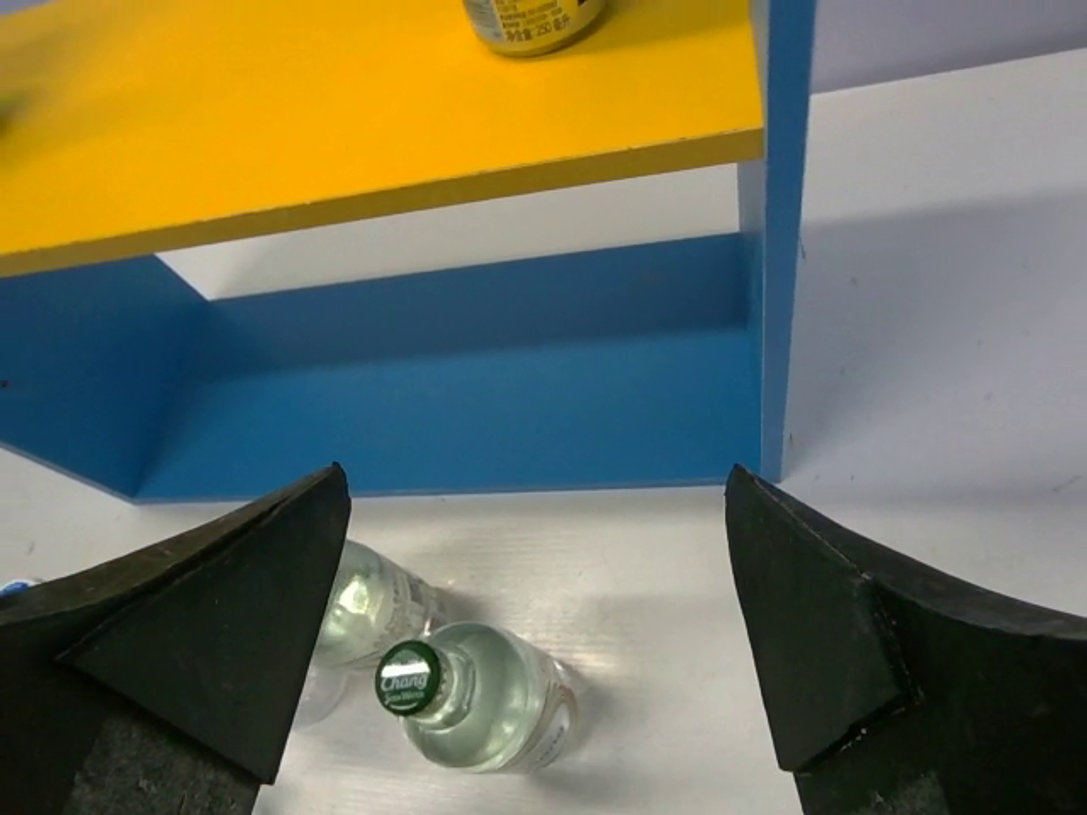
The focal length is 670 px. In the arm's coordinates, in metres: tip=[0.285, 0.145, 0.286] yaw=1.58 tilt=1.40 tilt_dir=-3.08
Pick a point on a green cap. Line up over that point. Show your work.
Green cap: at (410, 671)
Where the gripper would land: (688, 668)
Gap right in the image ~ -0.084 m
Gap up in the image ~ -0.021 m
Image right, in the arm's axes = (cos(yaw), sin(yaw)) = (cos(1.58), sin(1.58)) = (-0.009, 1.000)
Image up, in the arm's axes = (-sin(yaw), cos(yaw)) = (-1.000, -0.009)
Move = gap right * image right + gap up * image up = -0.084 * (-0.009, 1.000) + (-0.021) * (-1.000, -0.009) = (0.022, -0.084) m
New position = tip + move = (0.285, 0.145) + (0.022, -0.084) = (0.307, 0.061) m
Length of the move = sqrt(0.022**2 + (-0.084)**2) = 0.087 m
Lined up before moving (within 0.02 m)? 0.087 >= 0.02, so no
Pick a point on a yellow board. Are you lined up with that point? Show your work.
Yellow board: at (172, 123)
Where the gripper would land: (688, 668)
Gap right in the image ~ -0.163 m
Gap up in the image ~ 0.182 m
Image right, in the arm's axes = (cos(yaw), sin(yaw)) = (cos(1.58), sin(1.58)) = (-0.009, 1.000)
Image up, in the arm's axes = (-sin(yaw), cos(yaw)) = (-1.000, -0.009)
Move = gap right * image right + gap up * image up = -0.163 * (-0.009, 1.000) + 0.182 * (-1.000, -0.009) = (-0.181, -0.165) m
New position = tip + move = (0.285, 0.145) + (-0.181, -0.165) = (0.104, -0.020) m
Length of the move = sqrt((-0.181)**2 + (-0.165)**2) = 0.245 m
Lined up (within 0.02 m)? 0.245 >= 0.02, so no
